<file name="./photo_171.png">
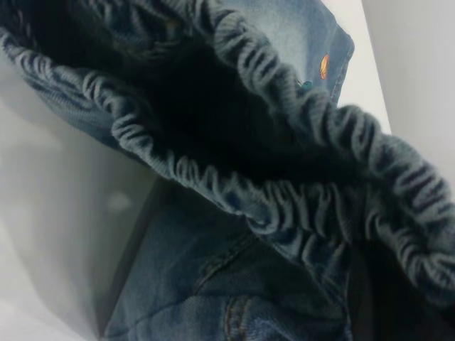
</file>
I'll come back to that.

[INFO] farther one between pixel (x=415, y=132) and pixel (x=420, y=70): Pixel (x=415, y=132).
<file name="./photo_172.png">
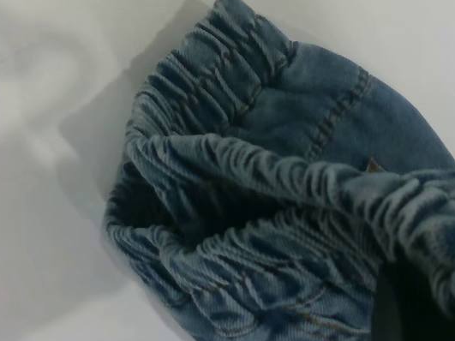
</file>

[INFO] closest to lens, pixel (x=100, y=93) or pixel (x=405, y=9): Pixel (x=100, y=93).
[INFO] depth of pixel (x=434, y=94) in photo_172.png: 32 cm.
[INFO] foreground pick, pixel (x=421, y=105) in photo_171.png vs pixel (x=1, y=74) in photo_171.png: Pixel (x=1, y=74) in photo_171.png.
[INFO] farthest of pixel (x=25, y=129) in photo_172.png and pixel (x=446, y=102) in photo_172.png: Pixel (x=446, y=102) in photo_172.png.
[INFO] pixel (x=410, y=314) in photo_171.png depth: 9 cm.
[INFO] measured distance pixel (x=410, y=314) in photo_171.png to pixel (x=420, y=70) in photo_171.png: 69 cm.
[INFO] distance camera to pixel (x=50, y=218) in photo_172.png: 21 cm.
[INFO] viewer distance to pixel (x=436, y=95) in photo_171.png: 72 cm.
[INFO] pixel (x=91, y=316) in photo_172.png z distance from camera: 22 cm.
